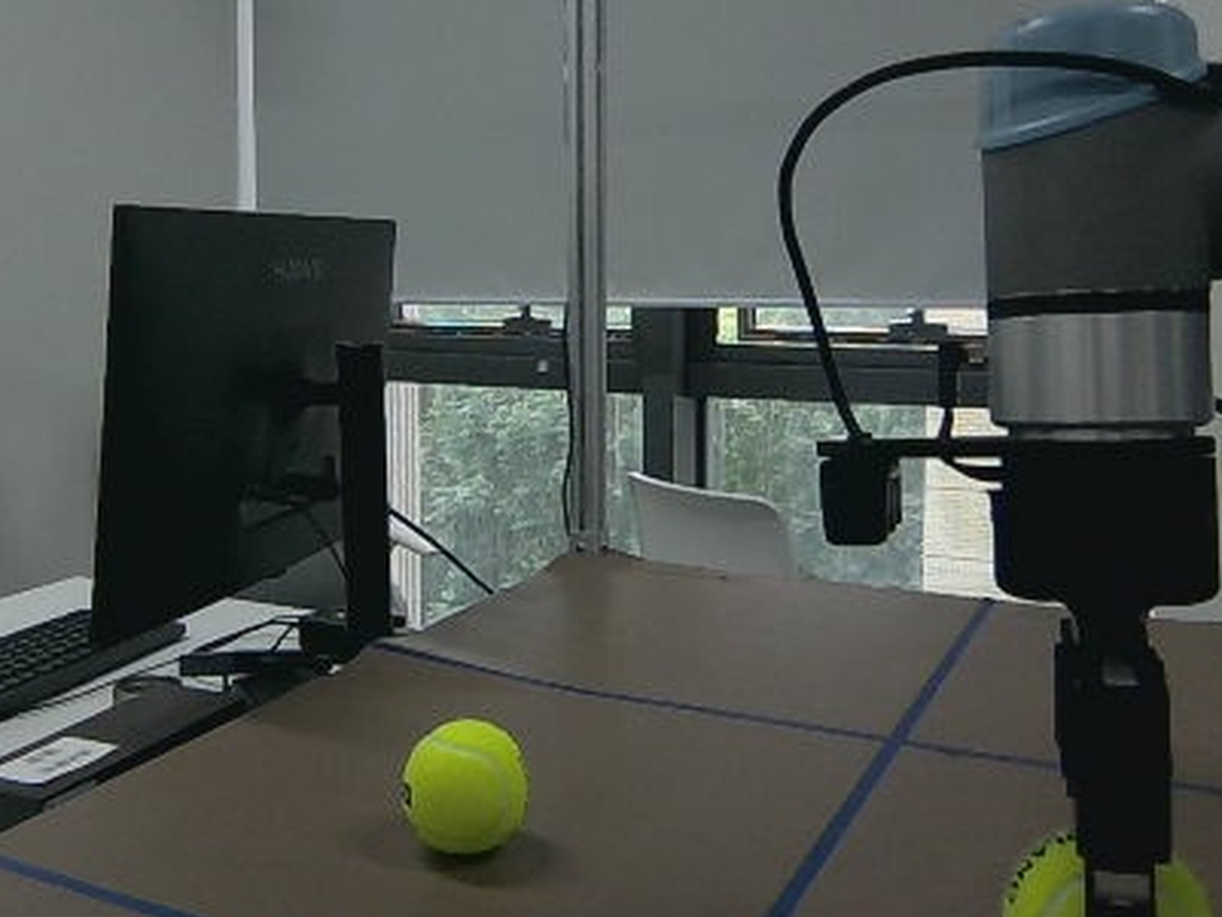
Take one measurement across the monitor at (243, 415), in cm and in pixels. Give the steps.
True size ≈ 31.1 cm
Endpoints: (241, 591), (247, 210)
Size in pixels = √((247 - 241)² + (591 - 210)²) = 381 px
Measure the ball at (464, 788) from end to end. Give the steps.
True size ≈ 6.6 cm
Endpoints: (464, 720), (464, 854)
Size in pixels = 854 - 720 = 134 px
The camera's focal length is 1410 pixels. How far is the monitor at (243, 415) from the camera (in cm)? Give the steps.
Distance = focal length × true size / size in pixels = 1410 × 31.1 / 381 = 115.1 cm
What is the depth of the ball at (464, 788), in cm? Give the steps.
Distance = focal length × true size / size in pixels = 1410 × 6.6 / 134 = 69.4 cm
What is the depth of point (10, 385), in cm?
233.3
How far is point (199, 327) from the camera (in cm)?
107.2
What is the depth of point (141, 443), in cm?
100.4
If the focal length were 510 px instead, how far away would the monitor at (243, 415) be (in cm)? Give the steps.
Distance = focal length × true size / size in pixels = 510 × 31.1 / 381 = 41.6 cm
